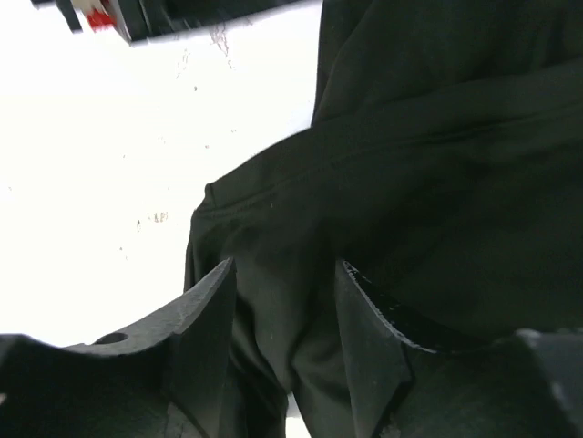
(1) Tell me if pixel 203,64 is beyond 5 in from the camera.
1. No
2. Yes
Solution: 2
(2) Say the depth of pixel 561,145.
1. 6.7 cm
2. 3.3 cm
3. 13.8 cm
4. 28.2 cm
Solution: 3
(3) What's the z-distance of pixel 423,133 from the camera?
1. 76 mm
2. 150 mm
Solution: 2
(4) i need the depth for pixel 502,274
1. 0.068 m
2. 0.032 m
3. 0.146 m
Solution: 3
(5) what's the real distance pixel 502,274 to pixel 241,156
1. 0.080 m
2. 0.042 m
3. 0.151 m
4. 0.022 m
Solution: 3
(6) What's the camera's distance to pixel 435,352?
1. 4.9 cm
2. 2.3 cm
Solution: 1
